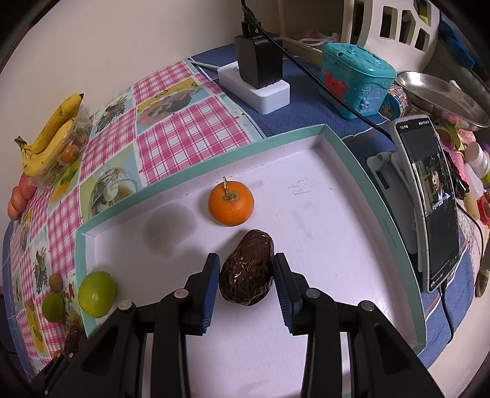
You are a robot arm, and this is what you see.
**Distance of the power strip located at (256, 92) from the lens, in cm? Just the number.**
18.4

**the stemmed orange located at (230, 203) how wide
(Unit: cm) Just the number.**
3.5

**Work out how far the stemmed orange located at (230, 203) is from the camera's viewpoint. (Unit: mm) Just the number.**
131

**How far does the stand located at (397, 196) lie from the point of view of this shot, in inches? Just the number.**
5.6

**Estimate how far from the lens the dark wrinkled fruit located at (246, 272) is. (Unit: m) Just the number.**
0.109

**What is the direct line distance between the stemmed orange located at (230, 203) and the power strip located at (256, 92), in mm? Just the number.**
142

